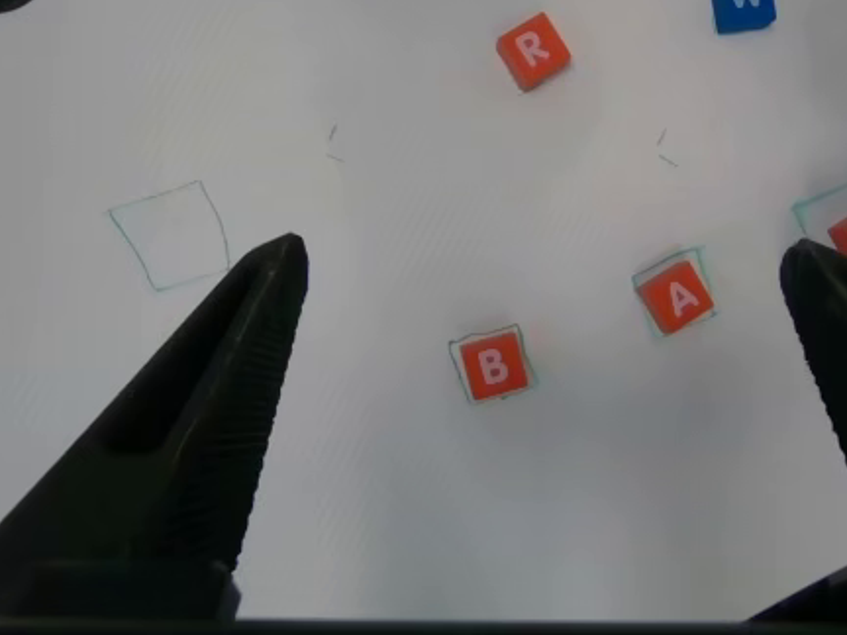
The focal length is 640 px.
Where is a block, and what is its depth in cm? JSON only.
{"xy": [534, 53], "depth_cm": 33.6}
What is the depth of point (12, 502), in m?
0.316
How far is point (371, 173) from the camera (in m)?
0.342
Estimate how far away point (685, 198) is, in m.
0.362
